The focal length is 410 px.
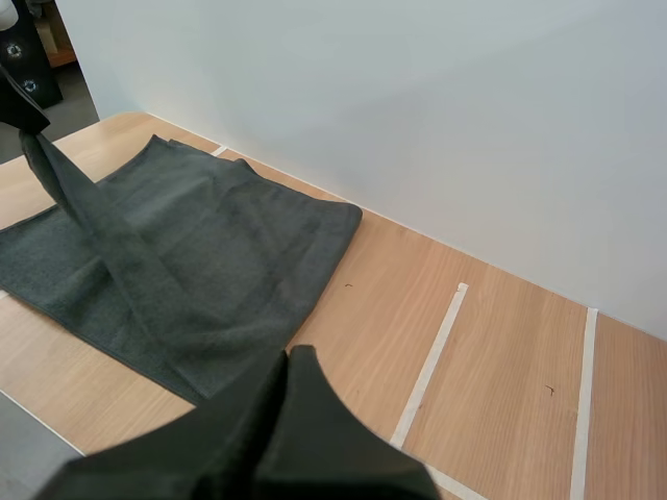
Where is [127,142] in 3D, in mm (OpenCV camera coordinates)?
(-346, -186, 666)

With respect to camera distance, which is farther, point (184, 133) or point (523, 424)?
point (184, 133)

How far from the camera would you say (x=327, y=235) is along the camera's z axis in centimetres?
55.9

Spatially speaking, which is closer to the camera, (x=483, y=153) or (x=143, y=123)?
(x=483, y=153)

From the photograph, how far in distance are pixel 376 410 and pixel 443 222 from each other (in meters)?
0.280

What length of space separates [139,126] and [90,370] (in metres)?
0.472

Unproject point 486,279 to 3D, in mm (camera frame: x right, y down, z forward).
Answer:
(202, 35, 544)

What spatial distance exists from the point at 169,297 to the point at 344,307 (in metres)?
0.201

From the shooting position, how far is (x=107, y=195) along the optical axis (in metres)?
0.563

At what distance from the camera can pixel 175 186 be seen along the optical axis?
594 mm

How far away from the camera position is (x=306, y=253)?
53.5 cm

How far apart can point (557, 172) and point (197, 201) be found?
46.3 centimetres

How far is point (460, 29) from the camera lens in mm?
404

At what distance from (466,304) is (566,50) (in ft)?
0.962

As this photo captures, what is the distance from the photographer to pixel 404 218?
592 mm

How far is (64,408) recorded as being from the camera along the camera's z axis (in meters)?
0.362

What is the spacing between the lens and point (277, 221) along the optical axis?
571mm

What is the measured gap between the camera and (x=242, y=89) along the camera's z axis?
1.934 ft

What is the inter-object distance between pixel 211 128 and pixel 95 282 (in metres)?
0.334

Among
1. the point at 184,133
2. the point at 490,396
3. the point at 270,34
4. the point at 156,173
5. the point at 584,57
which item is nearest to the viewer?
the point at 584,57

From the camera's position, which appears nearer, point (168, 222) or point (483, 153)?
point (483, 153)

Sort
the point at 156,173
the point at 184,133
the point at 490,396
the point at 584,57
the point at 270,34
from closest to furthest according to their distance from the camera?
the point at 584,57 → the point at 490,396 → the point at 270,34 → the point at 156,173 → the point at 184,133

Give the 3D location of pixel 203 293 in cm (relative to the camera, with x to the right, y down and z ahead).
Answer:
(-15.4, 4.6, 47.0)
